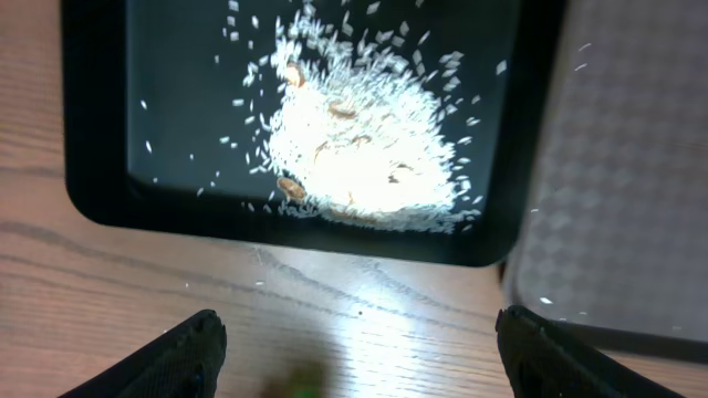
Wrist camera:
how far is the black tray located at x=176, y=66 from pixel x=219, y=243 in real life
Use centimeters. 12
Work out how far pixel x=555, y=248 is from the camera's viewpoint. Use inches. 10
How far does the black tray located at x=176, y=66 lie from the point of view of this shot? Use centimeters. 23
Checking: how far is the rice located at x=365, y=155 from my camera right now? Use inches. 9
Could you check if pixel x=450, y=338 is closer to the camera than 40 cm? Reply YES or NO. YES
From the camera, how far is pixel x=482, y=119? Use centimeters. 24
